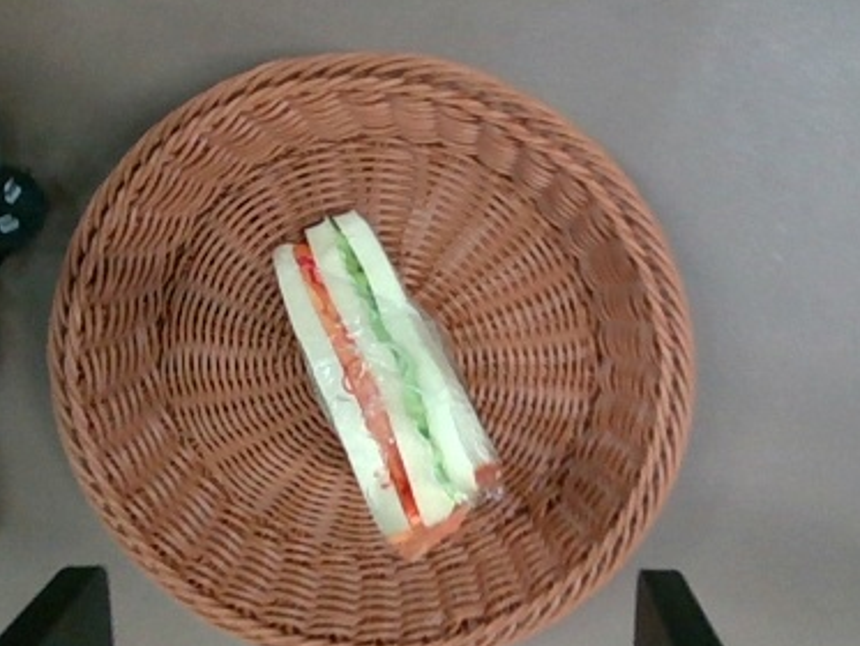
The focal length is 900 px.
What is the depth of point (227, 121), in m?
0.381
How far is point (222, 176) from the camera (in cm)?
41.9
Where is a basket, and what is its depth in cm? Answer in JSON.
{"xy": [201, 421], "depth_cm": 45.5}
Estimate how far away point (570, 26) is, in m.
0.419
